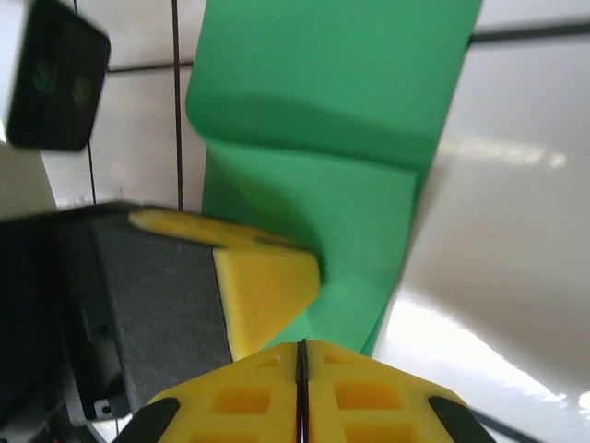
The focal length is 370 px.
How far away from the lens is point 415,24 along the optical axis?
95 mm

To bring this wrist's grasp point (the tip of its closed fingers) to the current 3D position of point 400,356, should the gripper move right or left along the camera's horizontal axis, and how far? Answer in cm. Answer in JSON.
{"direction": "right", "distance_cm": 3.2}

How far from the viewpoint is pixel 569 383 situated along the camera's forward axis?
0.290ft

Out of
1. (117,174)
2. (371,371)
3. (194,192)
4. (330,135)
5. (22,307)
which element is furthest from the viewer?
(117,174)

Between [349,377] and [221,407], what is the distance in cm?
2.6

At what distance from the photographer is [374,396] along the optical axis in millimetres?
71

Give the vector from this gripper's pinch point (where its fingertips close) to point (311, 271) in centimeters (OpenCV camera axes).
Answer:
(0.4, -1.9, 3.1)

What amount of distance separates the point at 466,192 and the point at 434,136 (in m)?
0.017

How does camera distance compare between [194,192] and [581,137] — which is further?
[194,192]

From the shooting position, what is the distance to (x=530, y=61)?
8.2cm

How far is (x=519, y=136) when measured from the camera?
0.281ft

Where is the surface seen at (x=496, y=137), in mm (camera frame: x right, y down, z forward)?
(49, -22, 89)

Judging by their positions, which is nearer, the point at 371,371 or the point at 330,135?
the point at 371,371

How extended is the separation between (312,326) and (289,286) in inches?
1.14

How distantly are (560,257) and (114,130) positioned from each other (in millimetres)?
217

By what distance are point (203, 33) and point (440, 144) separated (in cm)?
10.7

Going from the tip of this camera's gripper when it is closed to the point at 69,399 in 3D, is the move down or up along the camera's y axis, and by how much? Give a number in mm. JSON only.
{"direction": "down", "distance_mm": 18}

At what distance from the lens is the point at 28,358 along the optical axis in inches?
3.75

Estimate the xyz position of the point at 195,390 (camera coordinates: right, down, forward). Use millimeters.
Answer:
(-18, 30, 66)

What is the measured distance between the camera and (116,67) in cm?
19.5

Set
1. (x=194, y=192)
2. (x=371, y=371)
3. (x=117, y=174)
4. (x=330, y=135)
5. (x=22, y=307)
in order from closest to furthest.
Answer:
1. (x=371, y=371)
2. (x=22, y=307)
3. (x=330, y=135)
4. (x=194, y=192)
5. (x=117, y=174)

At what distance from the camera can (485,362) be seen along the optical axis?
100 mm

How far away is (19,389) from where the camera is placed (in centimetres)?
9.3

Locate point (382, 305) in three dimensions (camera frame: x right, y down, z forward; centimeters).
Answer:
(2.8, 2.6, 11.7)

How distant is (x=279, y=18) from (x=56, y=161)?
0.233m

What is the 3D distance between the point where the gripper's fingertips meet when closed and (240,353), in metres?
0.021

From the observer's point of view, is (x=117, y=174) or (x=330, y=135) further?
(x=117, y=174)
